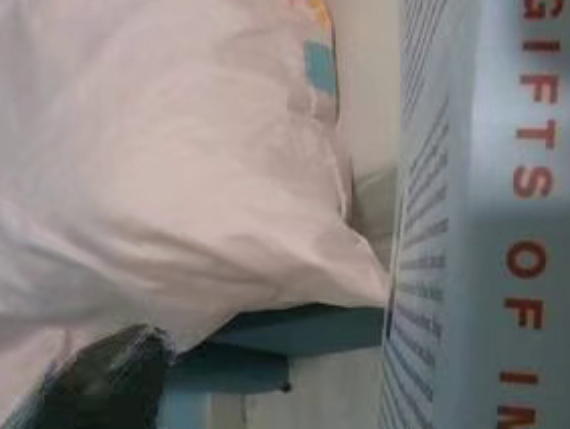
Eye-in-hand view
What's the camera depth reading for pixel (473,59) (centimetres)?
7.5
Let me know the depth of pixel (300,389). (Unit: centimetres)
99.8
Where along the depth axis is pixel (520,104), counting from the camera (centimetres)?
7.1
Checking: how far is pixel (158,134) from my camera right now (centimetres)?
48.9
